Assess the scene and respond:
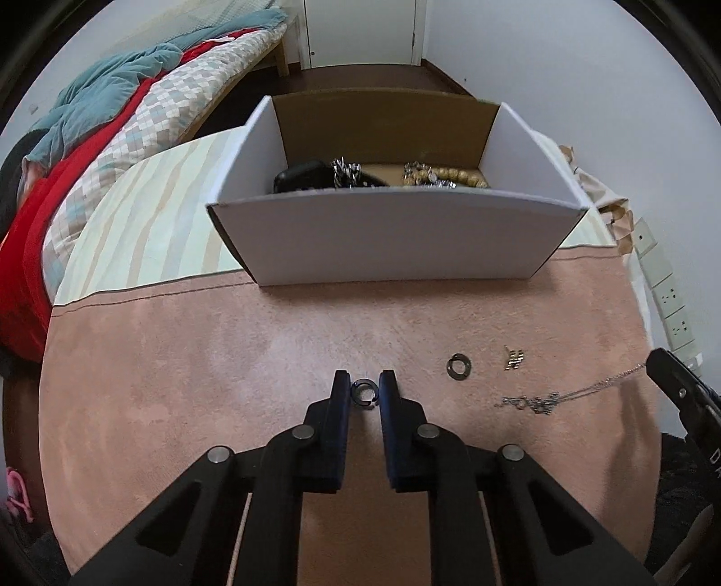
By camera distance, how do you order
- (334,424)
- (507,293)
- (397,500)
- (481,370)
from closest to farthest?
(334,424) → (397,500) → (481,370) → (507,293)

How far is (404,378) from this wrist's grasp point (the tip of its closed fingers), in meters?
0.023

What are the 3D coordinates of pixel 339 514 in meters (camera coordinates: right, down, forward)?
(-0.011, 0.101, 0.106)

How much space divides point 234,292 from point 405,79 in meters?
1.949

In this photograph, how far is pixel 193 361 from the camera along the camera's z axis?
0.139 m

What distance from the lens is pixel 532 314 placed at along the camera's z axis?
0.152 metres

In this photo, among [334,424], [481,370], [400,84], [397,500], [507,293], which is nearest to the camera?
[334,424]

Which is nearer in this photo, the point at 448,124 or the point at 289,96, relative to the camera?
the point at 289,96

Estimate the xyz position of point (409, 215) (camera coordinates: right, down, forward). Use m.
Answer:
(0.020, -0.038, 0.110)

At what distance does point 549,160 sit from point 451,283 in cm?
10.1

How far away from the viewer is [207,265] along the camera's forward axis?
0.168 metres

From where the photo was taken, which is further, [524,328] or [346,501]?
[524,328]

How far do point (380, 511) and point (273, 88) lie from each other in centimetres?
202.0

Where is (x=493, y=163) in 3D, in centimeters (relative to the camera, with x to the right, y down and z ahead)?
(10.5, -11.5, 18.3)

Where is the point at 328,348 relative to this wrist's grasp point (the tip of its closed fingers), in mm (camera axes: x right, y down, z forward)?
(-18, -12, 13)

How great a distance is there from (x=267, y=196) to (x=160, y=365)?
0.414ft

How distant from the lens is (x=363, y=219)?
4.40 inches

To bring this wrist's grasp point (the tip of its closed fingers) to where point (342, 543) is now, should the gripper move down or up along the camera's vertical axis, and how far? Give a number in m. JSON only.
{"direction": "down", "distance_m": 0.082}

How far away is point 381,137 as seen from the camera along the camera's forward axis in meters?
0.185

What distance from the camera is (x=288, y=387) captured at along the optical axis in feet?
0.441

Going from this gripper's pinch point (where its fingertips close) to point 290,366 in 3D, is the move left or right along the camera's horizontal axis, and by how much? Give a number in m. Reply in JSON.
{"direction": "left", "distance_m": 0.038}

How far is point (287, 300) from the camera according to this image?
0.156m

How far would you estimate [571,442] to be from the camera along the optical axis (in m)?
0.115

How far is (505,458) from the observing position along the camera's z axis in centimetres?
6.3

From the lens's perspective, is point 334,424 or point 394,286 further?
point 394,286

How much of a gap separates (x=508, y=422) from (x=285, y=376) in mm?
122

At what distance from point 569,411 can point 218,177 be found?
0.745 ft
